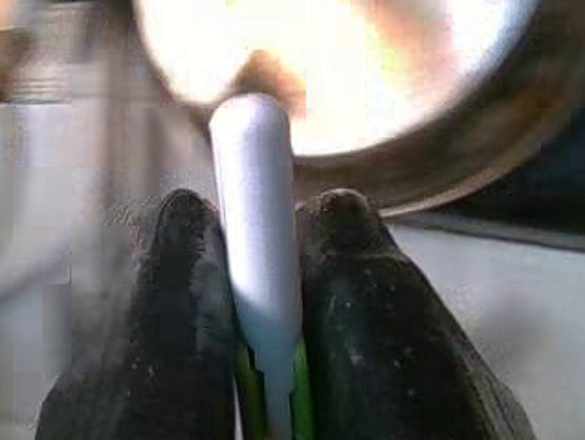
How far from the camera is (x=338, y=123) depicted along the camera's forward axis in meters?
0.382

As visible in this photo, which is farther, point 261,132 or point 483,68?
point 483,68

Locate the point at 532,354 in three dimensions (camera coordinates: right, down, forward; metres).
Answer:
(0.138, 0.078, 0.460)

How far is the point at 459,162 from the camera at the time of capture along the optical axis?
1.281 feet

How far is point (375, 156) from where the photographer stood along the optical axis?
1.274ft

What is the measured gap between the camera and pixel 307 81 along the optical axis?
38.4 centimetres

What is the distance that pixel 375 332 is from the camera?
0.225ft

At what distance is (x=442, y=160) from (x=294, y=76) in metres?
0.087

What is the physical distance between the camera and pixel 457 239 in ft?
1.503

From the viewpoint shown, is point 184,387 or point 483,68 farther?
point 483,68

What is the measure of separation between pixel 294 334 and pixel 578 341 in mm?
417

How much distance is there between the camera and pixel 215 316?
0.071m

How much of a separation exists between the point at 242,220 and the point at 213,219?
0.036ft

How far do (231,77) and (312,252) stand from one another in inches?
12.88

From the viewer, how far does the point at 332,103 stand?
38.1cm

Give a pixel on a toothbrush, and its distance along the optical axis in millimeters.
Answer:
[255,213], 75 millimeters

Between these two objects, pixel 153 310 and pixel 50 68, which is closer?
pixel 153 310

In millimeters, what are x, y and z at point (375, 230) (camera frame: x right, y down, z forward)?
(9, 1, 87)
